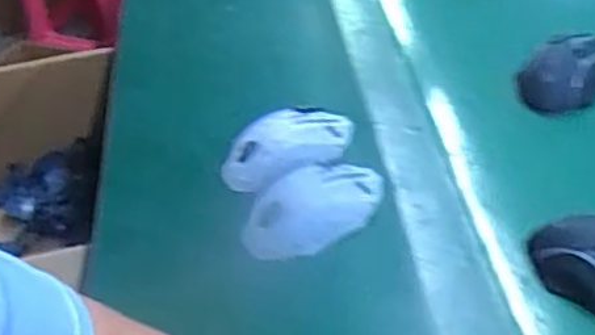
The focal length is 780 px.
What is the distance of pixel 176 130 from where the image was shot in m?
0.76

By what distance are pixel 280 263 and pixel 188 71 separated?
0.29m

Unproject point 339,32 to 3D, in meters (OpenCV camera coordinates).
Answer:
(0.044, -0.143, 0.824)

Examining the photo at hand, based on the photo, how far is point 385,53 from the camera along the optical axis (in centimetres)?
79.9

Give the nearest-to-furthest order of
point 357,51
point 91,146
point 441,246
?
point 441,246 → point 357,51 → point 91,146

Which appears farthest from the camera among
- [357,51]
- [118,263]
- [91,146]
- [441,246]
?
[91,146]

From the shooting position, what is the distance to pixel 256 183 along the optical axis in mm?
650

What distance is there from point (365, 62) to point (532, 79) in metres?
0.17

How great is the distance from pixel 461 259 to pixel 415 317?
6.0 centimetres

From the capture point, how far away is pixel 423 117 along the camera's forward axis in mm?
686

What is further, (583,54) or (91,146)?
(91,146)

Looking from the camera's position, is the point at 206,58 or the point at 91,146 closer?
the point at 206,58

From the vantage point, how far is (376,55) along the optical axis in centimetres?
79.7

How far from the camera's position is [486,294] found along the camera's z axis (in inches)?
21.50

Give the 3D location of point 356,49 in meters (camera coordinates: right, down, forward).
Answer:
(0.061, -0.122, 0.801)

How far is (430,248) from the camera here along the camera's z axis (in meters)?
0.58

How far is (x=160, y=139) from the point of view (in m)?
0.77

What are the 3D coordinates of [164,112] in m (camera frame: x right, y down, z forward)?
(-0.135, -0.056, 0.790)

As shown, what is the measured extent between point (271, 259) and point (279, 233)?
0.069 ft

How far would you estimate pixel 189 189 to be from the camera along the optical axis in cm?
70.2

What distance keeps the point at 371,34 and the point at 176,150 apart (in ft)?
0.82

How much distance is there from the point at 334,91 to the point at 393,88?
0.06 m
